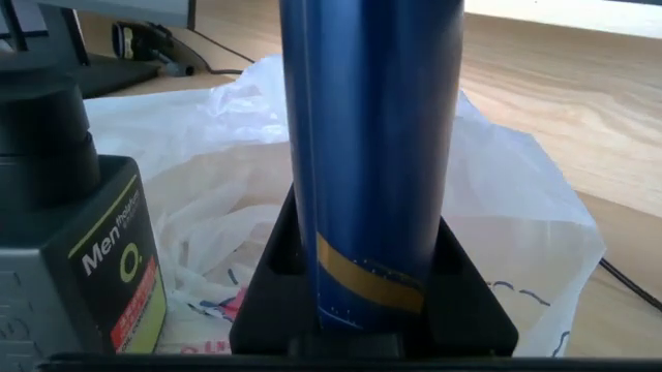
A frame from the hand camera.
How far is the spot at pixel (575, 91) from where the picture was taken? Answer: 0.335 m
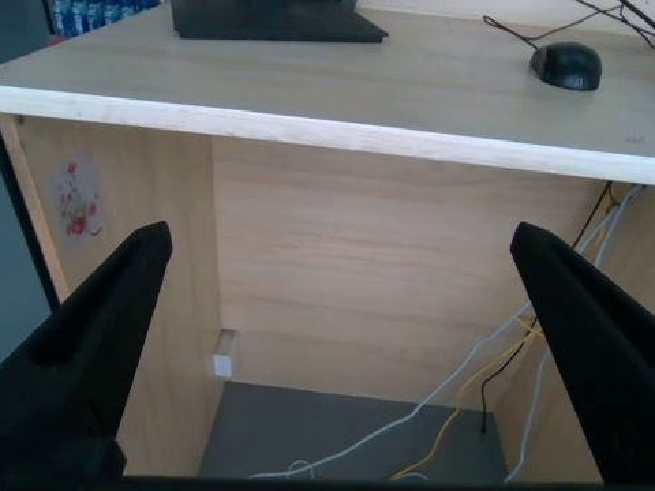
How far is the spot at pixel (468, 323) from where the picture was taken? Answer: 1.045 m
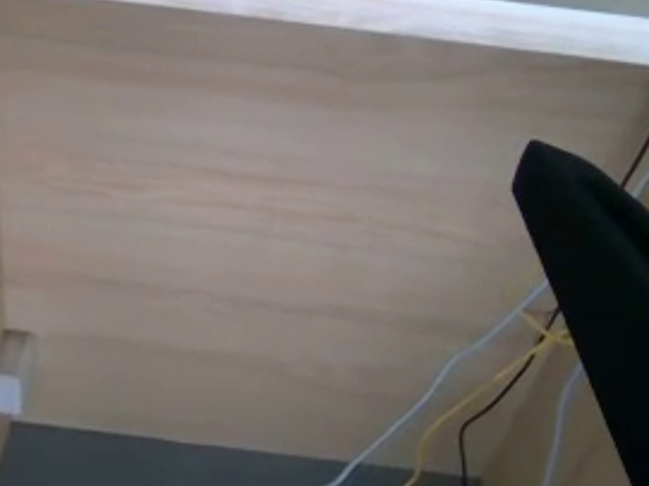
How far is the spot at pixel (554, 362) from where the picture was taken? Answer: 1.135 m
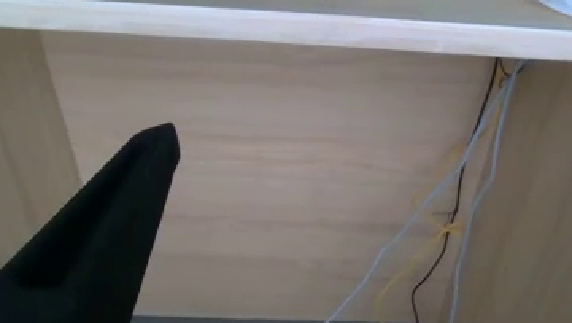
How far is the spot at pixel (504, 70) from where the picture was taken? Answer: 0.790 m
